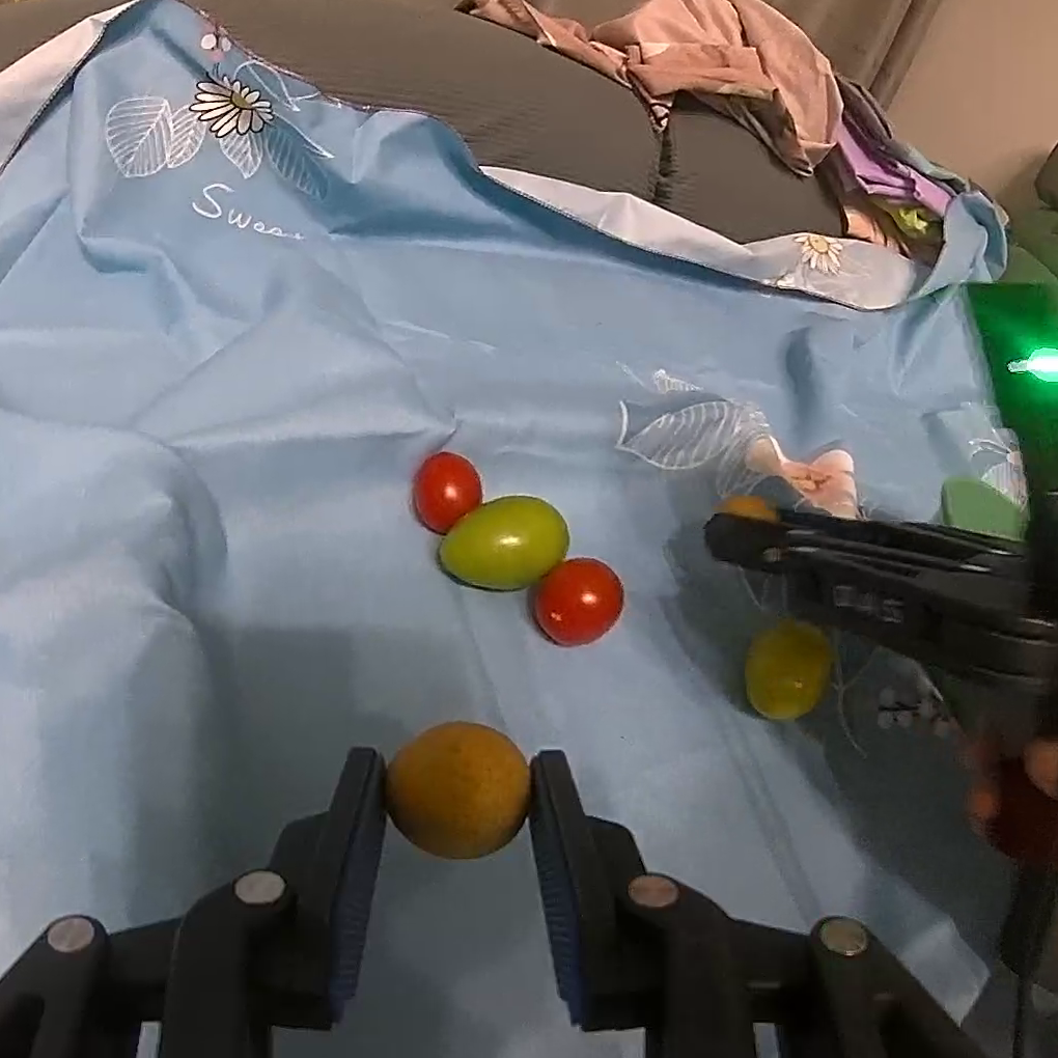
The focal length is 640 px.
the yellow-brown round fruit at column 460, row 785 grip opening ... 1.0 inches
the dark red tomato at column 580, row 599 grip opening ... 1.3 inches
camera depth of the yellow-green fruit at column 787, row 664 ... 8.3 inches
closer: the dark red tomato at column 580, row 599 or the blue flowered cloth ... The blue flowered cloth
